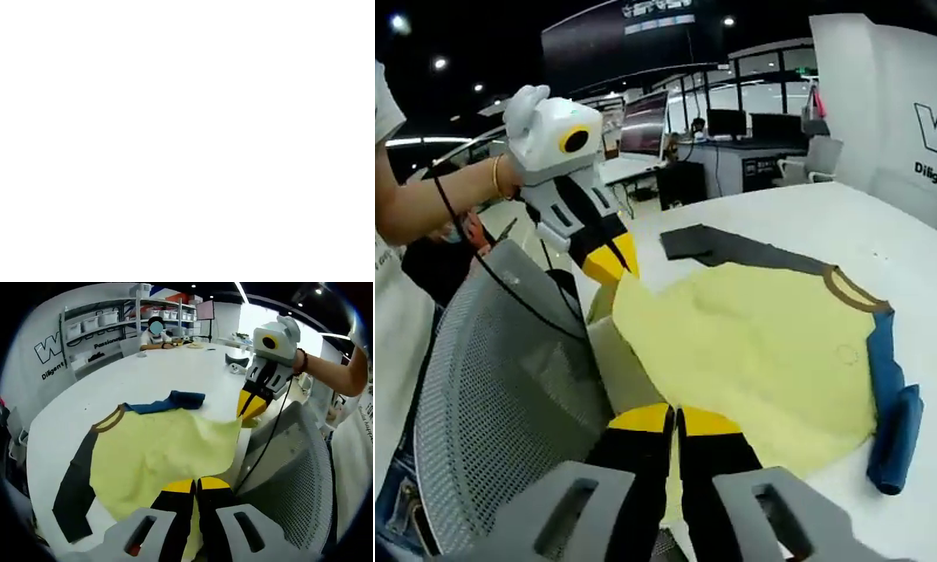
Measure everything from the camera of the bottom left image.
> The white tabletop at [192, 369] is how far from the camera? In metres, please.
0.669 m or so.
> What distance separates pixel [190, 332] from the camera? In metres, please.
Close to 3.530 m.
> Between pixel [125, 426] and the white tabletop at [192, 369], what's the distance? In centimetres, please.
50.8 cm or so.
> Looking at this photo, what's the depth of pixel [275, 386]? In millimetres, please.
It's 153 mm away.
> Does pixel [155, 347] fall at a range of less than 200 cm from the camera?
Yes.
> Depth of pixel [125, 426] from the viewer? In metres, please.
0.329 m, roughly.
